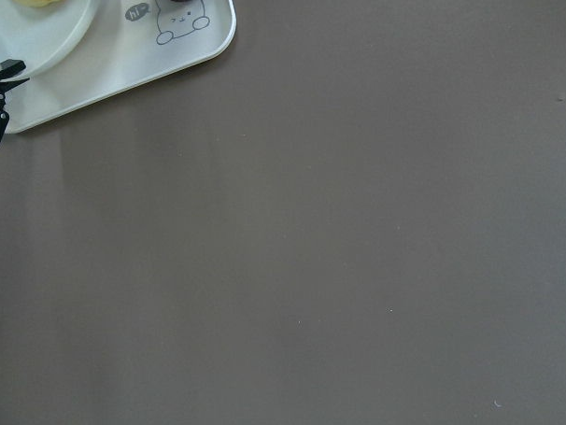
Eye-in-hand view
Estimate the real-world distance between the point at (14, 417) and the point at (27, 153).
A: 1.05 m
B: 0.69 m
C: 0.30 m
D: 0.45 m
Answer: C
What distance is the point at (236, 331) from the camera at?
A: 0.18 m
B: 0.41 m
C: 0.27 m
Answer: B
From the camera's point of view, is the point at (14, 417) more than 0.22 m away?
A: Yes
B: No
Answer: A
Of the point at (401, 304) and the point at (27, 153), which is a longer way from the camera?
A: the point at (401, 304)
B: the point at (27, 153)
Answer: B
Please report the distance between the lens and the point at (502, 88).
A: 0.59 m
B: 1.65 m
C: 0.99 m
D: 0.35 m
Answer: D
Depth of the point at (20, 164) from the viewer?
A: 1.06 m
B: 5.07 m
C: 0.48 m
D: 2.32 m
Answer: C
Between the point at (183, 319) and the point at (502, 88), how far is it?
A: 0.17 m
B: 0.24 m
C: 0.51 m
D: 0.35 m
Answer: D
